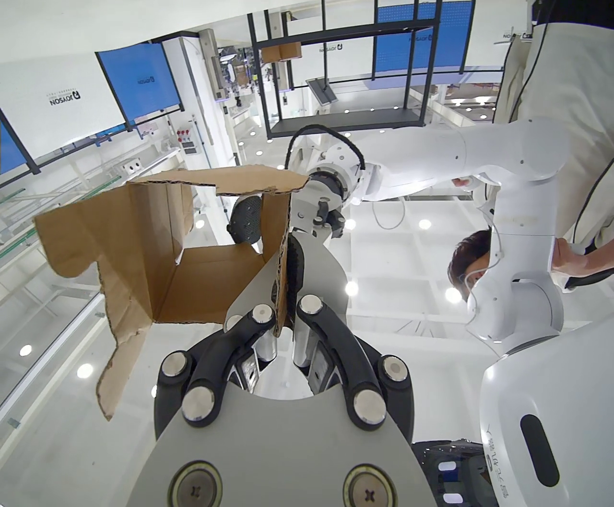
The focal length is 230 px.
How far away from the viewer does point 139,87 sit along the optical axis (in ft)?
9.54

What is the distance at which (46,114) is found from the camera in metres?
2.07

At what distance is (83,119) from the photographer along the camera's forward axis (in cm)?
239.2

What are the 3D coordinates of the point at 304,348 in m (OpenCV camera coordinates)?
(0.005, 0.039, 0.087)

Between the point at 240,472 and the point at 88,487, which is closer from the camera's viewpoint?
the point at 240,472

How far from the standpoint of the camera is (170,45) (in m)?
3.04

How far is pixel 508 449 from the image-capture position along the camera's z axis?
22.5 centimetres

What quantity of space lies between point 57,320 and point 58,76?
3.61 m

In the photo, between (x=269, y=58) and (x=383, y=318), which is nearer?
(x=269, y=58)

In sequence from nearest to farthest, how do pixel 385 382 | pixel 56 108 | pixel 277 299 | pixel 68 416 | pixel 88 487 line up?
pixel 385 382
pixel 277 299
pixel 56 108
pixel 88 487
pixel 68 416

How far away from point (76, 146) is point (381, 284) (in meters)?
4.69

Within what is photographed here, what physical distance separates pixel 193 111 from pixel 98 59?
1.27 metres

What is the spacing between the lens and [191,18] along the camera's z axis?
1.124ft

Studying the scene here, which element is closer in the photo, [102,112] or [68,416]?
[102,112]

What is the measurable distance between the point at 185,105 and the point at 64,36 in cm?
397.9

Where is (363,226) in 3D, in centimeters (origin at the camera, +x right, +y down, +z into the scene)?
(152.2, -42.4, 483.5)

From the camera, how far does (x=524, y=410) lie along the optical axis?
0.780 feet

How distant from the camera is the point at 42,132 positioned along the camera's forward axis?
2064 millimetres

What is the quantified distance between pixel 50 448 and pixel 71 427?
0.34 meters

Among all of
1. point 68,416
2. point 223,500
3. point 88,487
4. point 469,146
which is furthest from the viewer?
point 68,416

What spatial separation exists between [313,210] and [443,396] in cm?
388.0

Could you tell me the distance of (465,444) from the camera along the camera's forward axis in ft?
1.32

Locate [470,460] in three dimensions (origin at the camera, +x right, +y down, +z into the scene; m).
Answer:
(0.326, 0.382, 0.368)
